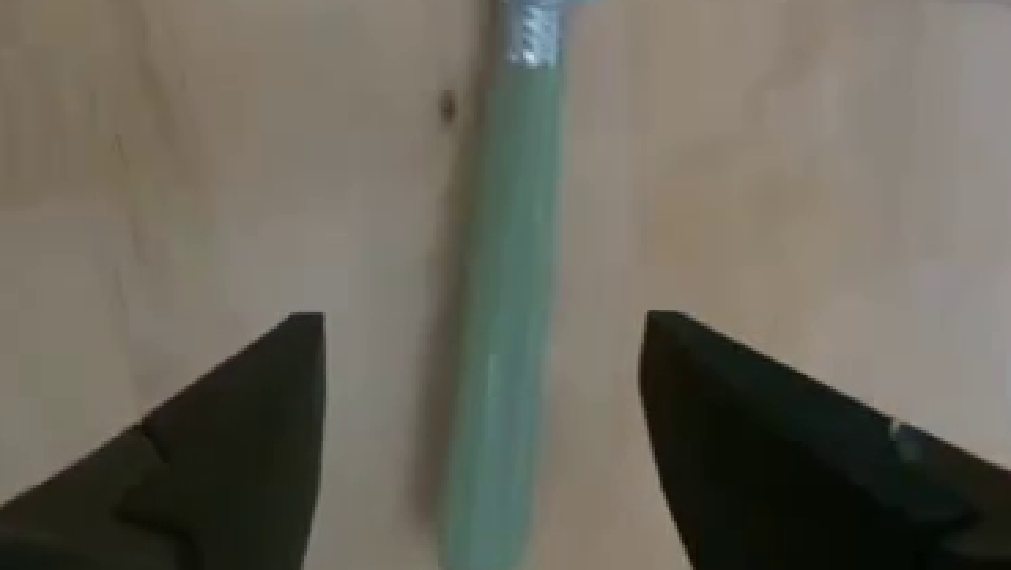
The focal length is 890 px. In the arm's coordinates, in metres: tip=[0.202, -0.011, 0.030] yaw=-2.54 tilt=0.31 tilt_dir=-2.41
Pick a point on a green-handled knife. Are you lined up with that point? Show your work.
Green-handled knife: pixel (505, 286)
Going straight down, the gripper lands at: (385, 221)
Offset right in the picture ≈ 0.022 m
Offset up in the picture ≈ -0.014 m
Picture right, in the arm's axes = (cos(yaw), sin(yaw)) = (cos(-2.54), sin(-2.54)) = (-0.824, -0.566)
Picture up, in the arm's axes = (-sin(yaw), cos(yaw)) = (0.566, -0.824)
Move = offset right × picture right + offset up × picture up = 0.022 × (-0.824, -0.566) + (-0.014) × (0.566, -0.824) = (-0.026, -0.001) m
Goal = tip + move = (0.202, -0.011) + (-0.026, -0.001) = (0.176, -0.012) m
Length of the move = √((-0.026)² + (-0.001)²) = 0.026 m
Lined up (within 0.02 m)? 0.026 ≥ 0.02, so no
